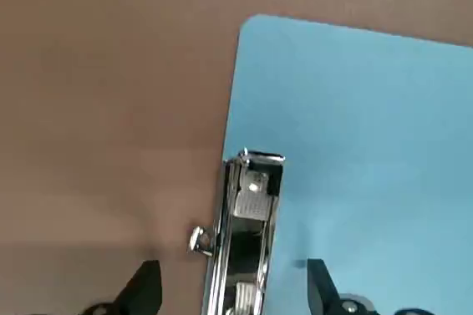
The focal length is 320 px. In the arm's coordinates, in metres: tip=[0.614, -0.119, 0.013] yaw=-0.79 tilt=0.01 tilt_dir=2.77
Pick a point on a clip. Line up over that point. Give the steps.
Clip: at (246, 245)
Going straight down, the gripper lands at: (236, 265)
Gap right in the image ≈ 0.005 m
Gap up in the image ≈ 0.011 m
Image right, in the arm's axes = (cos(yaw), sin(yaw)) = (cos(-0.79), sin(-0.79)) = (0.704, -0.710)
Image up, in the arm's axes = (-sin(yaw), cos(yaw)) = (0.710, 0.704)
Move = gap right × image right + gap up × image up = 0.005 × (0.704, -0.710) + 0.011 × (0.710, 0.704) = (0.011, 0.004) m
New position = tip + move = (0.614, -0.119) + (0.011, 0.004) = (0.625, -0.115) m
Length of the move = √(0.011² + 0.004²) = 0.012 m
Lined up already (within 0.02 m)? 0.012 < 0.02, so yes
